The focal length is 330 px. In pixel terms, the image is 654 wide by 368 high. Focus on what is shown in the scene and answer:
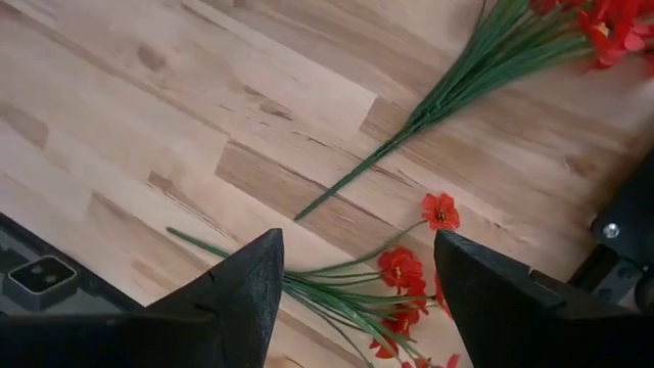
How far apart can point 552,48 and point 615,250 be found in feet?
0.476

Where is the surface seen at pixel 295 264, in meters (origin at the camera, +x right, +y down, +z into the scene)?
(-0.035, 0.075, 0.311)

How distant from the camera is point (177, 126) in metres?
0.311

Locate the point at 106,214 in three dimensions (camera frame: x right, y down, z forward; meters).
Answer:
(-0.243, 0.032, 0.352)

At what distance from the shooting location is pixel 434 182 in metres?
0.267

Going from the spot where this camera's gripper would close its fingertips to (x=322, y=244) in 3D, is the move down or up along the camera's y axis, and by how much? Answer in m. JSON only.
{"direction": "down", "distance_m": 0.036}

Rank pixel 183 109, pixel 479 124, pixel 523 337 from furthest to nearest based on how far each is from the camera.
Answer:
pixel 183 109 → pixel 479 124 → pixel 523 337

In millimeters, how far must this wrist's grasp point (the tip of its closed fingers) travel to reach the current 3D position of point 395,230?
180

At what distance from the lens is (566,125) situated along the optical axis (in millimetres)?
237

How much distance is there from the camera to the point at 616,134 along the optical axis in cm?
23.0

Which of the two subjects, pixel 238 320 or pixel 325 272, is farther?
pixel 325 272

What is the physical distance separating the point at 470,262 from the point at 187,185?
0.978ft

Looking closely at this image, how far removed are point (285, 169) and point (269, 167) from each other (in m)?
0.016

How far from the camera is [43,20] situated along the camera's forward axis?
12.69 inches

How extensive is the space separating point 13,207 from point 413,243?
1.481 feet

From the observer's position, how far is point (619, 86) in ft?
0.738

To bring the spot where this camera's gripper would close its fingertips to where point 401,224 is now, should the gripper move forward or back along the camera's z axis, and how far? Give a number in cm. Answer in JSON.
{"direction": "forward", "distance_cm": 17.1}

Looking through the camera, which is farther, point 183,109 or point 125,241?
point 125,241

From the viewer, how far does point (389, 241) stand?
11.25 inches

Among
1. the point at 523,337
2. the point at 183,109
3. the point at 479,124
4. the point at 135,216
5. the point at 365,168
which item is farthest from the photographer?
the point at 135,216

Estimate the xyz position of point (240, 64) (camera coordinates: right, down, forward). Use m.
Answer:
(-0.080, -0.103, 0.285)

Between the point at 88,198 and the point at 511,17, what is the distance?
428 mm

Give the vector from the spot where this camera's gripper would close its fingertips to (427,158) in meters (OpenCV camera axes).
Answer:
(0.065, -0.039, 0.155)

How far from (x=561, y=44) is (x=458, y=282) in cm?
20.4

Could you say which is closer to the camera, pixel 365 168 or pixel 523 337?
pixel 523 337

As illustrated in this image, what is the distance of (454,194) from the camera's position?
265 mm

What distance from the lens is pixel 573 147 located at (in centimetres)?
23.8
